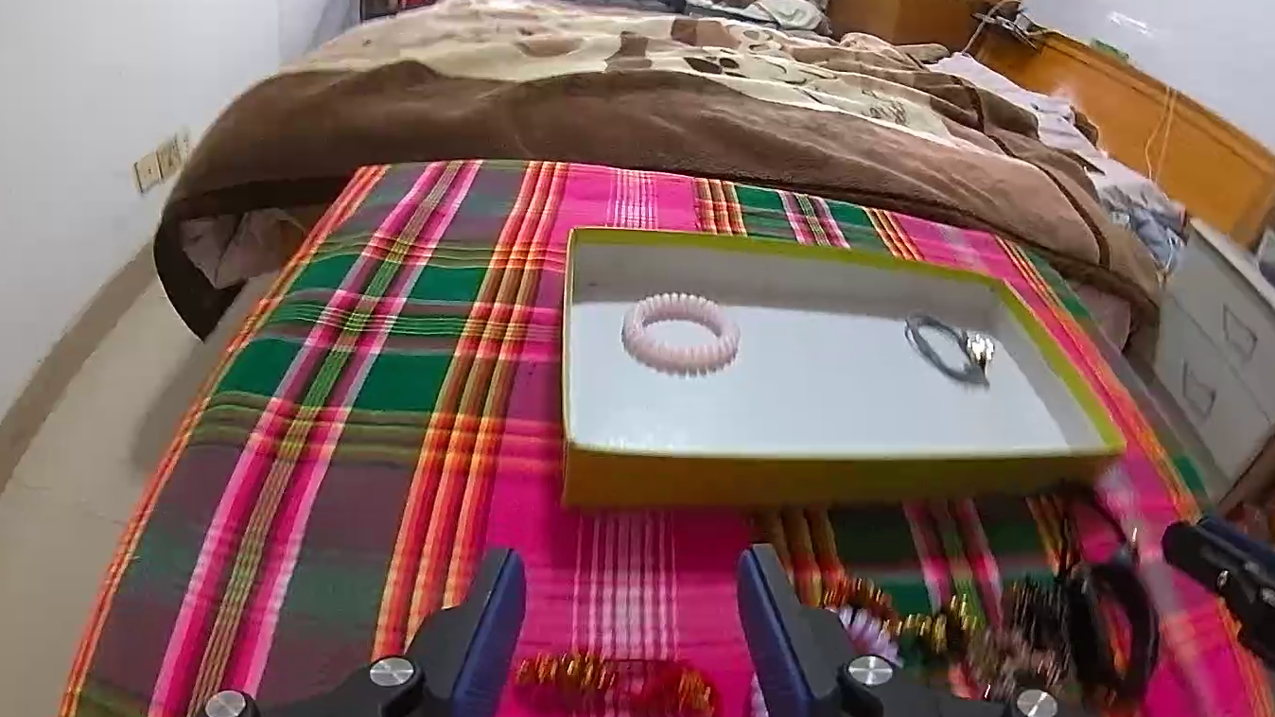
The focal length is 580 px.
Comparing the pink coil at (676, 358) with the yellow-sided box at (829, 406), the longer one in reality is the yellow-sided box.
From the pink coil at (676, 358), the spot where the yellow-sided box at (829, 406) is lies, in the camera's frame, 7.1 cm right, 2.1 cm down and 0.5 cm back.
